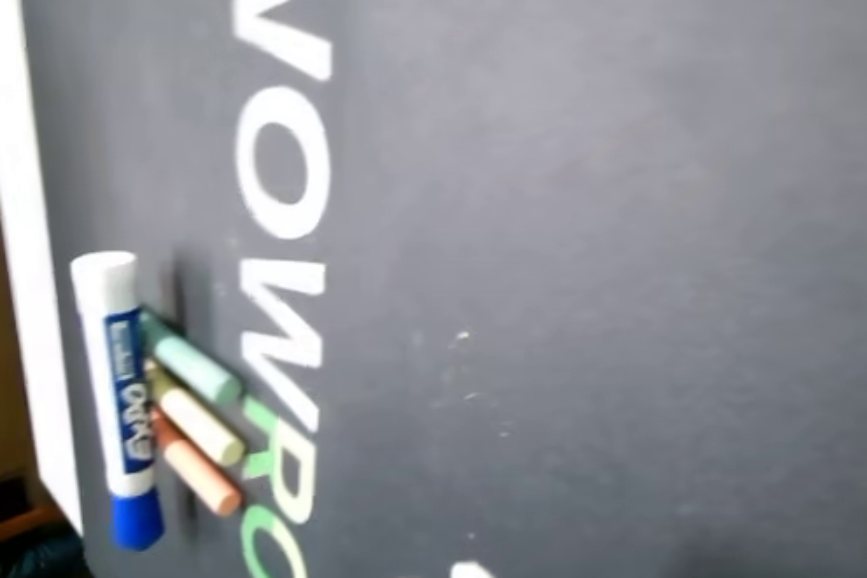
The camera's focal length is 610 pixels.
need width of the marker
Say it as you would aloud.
Two centimetres
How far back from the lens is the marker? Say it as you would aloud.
Twenty-one centimetres
